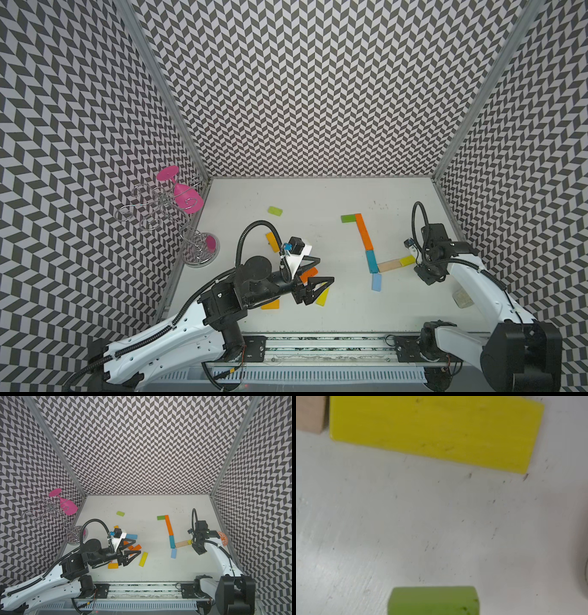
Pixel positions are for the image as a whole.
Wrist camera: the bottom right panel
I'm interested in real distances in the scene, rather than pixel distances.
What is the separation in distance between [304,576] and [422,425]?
8.6 cm

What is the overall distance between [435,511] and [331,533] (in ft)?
0.175

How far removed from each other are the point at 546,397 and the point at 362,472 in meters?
0.099

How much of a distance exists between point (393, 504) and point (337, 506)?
2.7 cm

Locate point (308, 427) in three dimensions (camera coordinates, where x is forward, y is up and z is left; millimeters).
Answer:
(112, 28, 52)

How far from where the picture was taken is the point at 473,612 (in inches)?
2.70

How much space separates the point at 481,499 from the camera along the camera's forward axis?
0.528ft

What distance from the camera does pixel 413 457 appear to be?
14.0 cm

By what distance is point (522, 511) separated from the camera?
0.572ft

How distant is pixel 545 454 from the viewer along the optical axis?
17.0 cm

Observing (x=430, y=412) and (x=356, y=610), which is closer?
(x=430, y=412)

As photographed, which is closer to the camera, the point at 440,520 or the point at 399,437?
the point at 399,437

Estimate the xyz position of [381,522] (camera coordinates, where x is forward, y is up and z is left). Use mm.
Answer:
(141, -9, 30)

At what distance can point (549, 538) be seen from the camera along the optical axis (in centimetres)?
18.8

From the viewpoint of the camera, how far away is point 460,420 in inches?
5.22

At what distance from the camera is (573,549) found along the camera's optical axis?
200 mm

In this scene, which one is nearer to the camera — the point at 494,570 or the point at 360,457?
the point at 360,457
